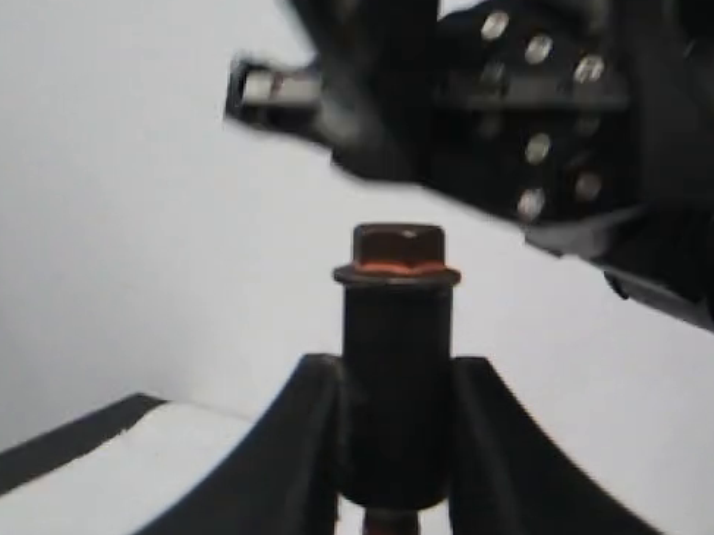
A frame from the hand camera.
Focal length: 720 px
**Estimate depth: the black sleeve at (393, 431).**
10.7 centimetres

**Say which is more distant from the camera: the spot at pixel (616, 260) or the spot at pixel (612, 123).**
the spot at pixel (616, 260)

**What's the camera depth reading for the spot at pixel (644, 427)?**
70.4 centimetres

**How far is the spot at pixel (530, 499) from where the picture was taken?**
7.8 centimetres

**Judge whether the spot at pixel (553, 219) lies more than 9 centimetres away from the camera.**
yep

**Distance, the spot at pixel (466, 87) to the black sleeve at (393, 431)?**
9.9 centimetres

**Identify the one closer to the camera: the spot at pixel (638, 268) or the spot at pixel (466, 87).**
the spot at pixel (466, 87)

